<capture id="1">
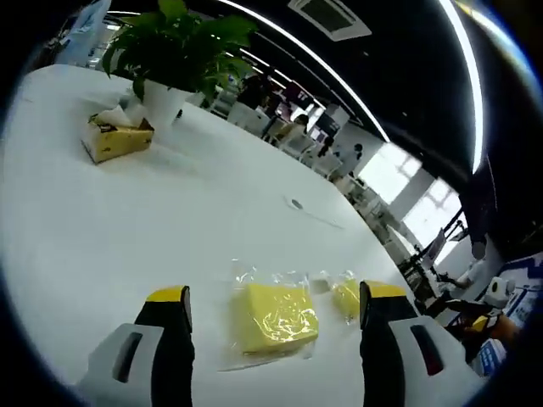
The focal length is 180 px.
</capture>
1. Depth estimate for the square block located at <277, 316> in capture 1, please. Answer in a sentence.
The depth is 15.9 centimeters.
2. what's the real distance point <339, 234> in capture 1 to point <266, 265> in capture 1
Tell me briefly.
Around 38.7 centimeters, point to point.
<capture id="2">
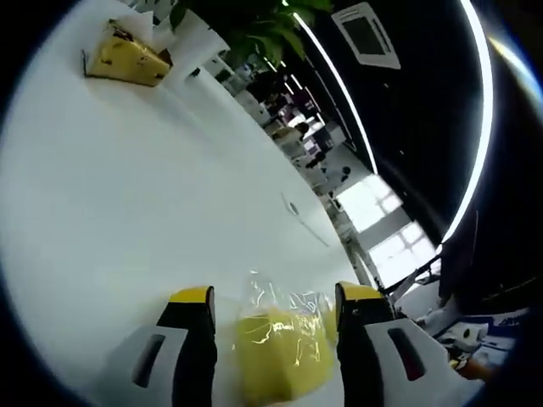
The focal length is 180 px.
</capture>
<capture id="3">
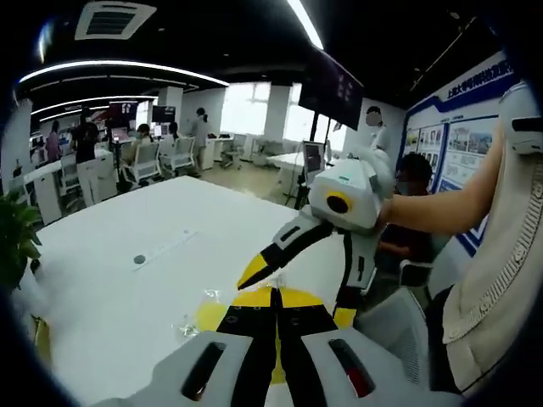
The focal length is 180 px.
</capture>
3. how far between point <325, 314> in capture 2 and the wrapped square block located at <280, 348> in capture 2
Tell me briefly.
approx 21.8 centimeters
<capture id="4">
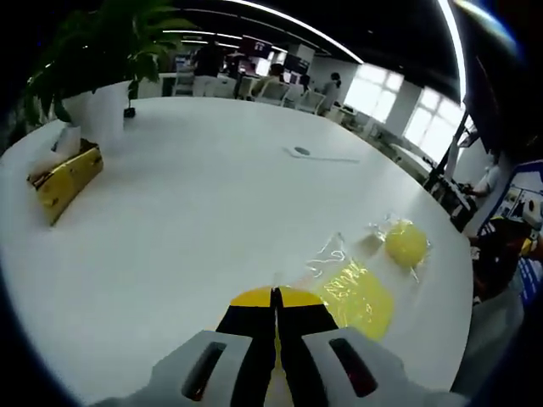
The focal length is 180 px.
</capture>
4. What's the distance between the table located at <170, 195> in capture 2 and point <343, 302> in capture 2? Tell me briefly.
Best guess: 15.0 centimeters.
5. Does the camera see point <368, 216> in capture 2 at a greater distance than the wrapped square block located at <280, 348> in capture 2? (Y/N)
Y.
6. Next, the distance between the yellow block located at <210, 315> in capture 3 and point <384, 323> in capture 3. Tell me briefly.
Looks like 36.6 centimeters.
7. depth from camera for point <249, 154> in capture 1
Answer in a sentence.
I'd say 64.3 centimeters.
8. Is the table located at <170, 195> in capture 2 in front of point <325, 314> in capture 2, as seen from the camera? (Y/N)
Y.
